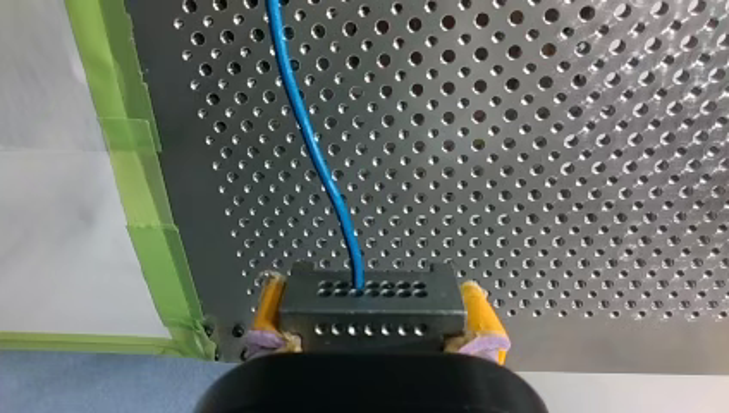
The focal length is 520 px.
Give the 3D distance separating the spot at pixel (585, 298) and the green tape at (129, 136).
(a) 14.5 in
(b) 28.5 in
a
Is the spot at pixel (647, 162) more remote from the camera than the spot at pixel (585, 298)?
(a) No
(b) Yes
a
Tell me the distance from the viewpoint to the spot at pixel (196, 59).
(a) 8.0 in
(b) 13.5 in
b
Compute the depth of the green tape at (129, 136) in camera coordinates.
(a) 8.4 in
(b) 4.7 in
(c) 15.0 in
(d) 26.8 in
c
